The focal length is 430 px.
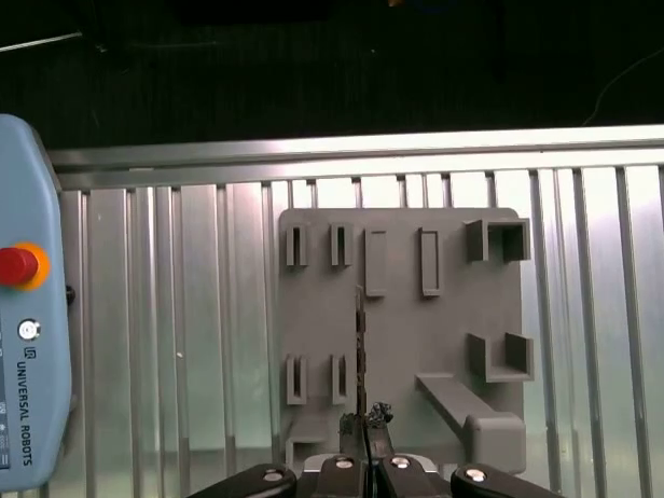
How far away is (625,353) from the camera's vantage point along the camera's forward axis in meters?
0.37

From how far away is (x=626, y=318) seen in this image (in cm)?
37.1

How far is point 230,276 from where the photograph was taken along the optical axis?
368 millimetres

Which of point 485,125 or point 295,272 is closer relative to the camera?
point 295,272

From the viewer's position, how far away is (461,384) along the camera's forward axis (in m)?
0.33

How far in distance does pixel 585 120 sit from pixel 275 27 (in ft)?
2.98

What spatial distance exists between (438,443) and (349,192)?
0.746 feet

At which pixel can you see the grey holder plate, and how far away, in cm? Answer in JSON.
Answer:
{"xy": [423, 323], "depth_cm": 36.1}

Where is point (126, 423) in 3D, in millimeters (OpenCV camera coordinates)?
(-176, 149, 362)

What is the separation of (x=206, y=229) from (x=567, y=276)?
319mm

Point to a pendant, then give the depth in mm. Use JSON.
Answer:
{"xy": [25, 346], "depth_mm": 328}

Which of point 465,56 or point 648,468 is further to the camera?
point 465,56

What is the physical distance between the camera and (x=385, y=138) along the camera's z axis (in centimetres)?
37.7

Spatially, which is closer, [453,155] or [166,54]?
[453,155]

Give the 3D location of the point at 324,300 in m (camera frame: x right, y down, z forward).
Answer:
(-0.006, 0.043, 0.363)

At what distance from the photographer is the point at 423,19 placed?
3.933 ft

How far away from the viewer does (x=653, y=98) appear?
1207 millimetres

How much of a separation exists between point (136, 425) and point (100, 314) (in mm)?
100

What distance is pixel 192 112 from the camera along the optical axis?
1155 millimetres
